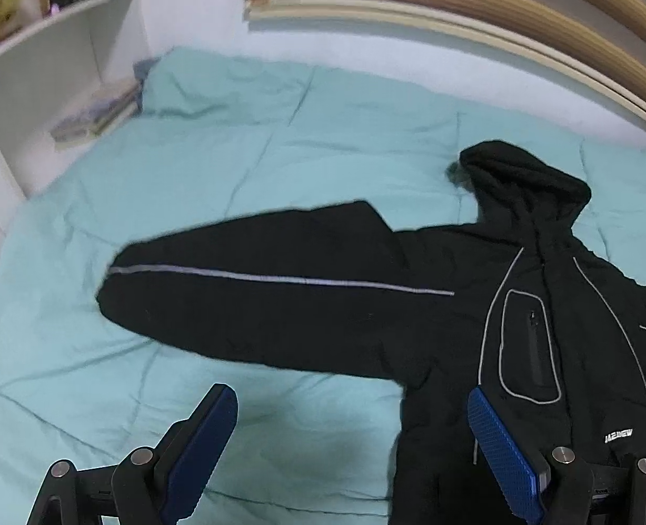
> From the camera's viewpoint, is the spot at (467, 117) closer in than the spot at (307, 512)? (Y/N)
N
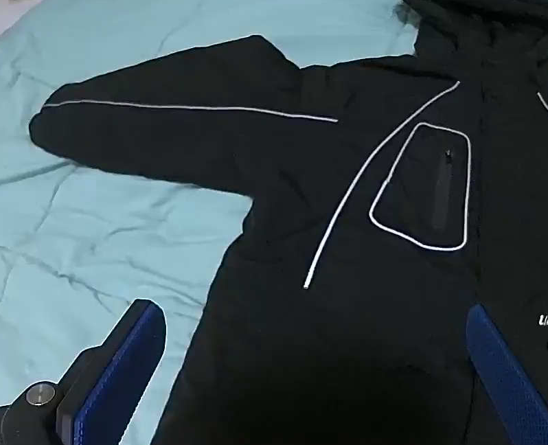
> From the camera's viewpoint, is the spot at (2, 219) closer in than the spot at (233, 439)? (Y/N)
N
